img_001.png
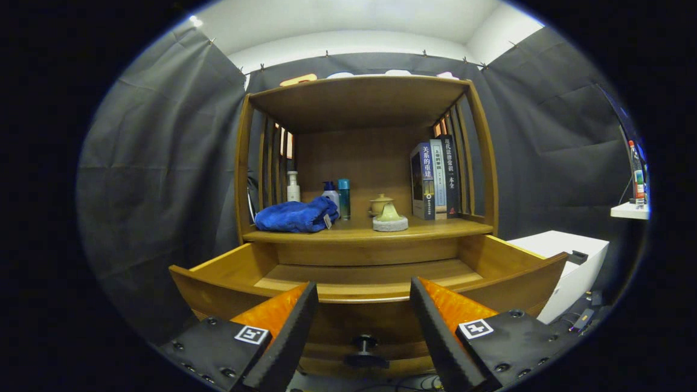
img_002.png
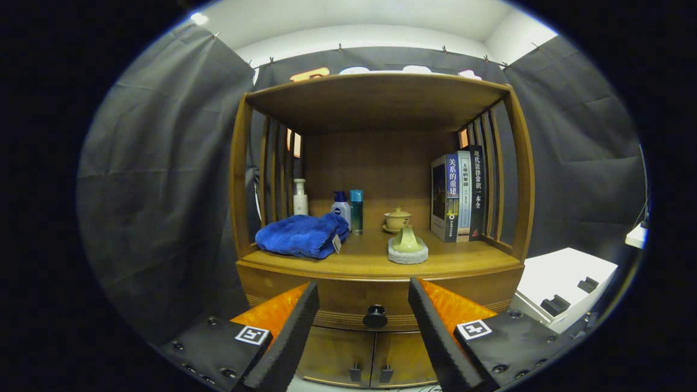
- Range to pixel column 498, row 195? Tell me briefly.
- 357 millimeters or so.
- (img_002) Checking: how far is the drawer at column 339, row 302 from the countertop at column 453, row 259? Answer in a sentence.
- It comes to 236 millimeters.
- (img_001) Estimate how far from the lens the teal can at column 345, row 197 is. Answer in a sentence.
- It's about 660 millimeters away.
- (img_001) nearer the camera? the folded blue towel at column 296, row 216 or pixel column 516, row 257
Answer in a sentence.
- Pixel column 516, row 257 is closer to the camera.
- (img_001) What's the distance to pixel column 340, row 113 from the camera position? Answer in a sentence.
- I'd estimate 588 millimeters.
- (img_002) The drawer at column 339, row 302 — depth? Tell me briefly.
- Around 294 millimeters.
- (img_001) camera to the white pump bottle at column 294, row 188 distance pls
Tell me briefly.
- Around 659 millimeters.
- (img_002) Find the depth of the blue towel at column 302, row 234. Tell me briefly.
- Looks like 380 millimeters.
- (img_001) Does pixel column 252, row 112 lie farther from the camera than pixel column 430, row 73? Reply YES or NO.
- NO
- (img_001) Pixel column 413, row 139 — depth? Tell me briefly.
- Somewhere near 720 millimeters.
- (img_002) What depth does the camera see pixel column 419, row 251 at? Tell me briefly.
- About 332 millimeters from the camera.
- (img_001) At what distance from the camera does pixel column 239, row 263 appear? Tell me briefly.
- Roughly 334 millimeters.
